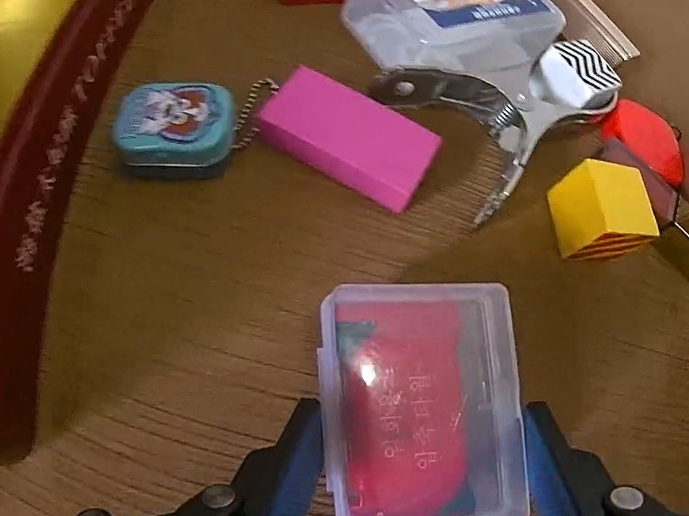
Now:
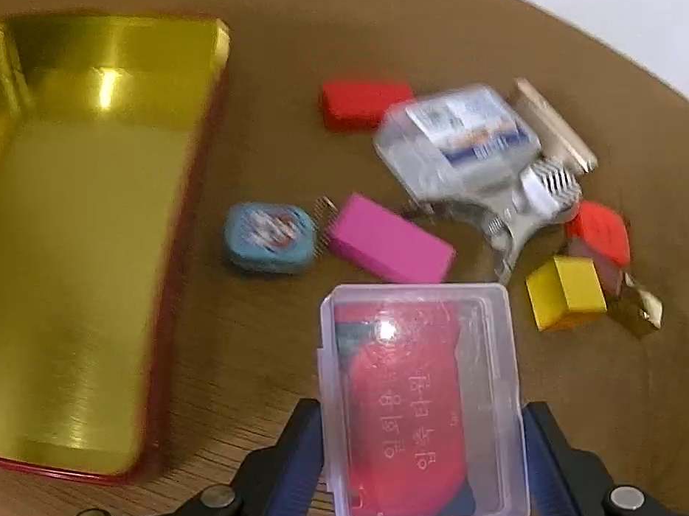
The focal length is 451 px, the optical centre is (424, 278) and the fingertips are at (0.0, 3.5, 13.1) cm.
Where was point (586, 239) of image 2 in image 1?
[629, 145]
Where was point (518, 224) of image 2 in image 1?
[537, 115]
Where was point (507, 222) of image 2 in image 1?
[521, 110]
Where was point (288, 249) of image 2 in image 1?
[193, 136]
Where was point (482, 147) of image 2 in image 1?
[485, 10]
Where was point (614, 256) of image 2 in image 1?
[665, 172]
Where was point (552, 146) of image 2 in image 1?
[581, 29]
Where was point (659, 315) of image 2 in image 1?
out of view
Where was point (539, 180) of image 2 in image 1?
[565, 63]
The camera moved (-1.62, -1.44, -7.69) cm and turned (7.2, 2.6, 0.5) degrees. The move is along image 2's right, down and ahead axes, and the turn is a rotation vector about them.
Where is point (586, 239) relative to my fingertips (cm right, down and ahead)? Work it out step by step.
In image 1: (629, 145)
Lens distortion: too large to triangulate
Depth ≈ 29.7 cm
Right of the camera ≈ 11.2 cm
Down from the camera ≈ -2.7 cm
From the fingertips = (right, down, depth) - fingertips = (11.2, -2.7, 29.7) - (0.0, 3.5, 13.1) = (11.2, -6.2, 16.6) cm
Between the fingers? no
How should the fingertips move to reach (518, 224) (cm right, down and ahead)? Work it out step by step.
In image 1: (537, 115)
Lens distortion: too large to triangulate
Depth ≈ 27.0 cm
Right of the camera ≈ 5.8 cm
Down from the camera ≈ -3.3 cm
From the fingertips = (right, down, depth) - fingertips = (5.8, -3.3, 27.0) - (0.0, 3.5, 13.1) = (5.8, -6.8, 13.9) cm
Between the fingers? no
